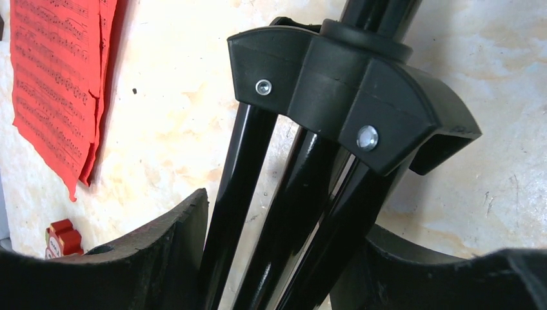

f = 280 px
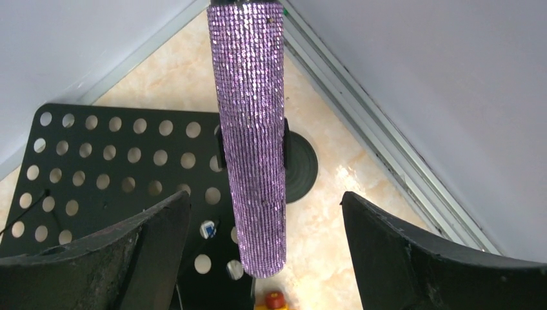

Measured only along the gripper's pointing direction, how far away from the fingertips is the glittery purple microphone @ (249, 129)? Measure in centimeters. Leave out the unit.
3.2
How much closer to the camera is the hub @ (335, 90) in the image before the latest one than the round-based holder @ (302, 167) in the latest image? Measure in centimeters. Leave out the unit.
32.5
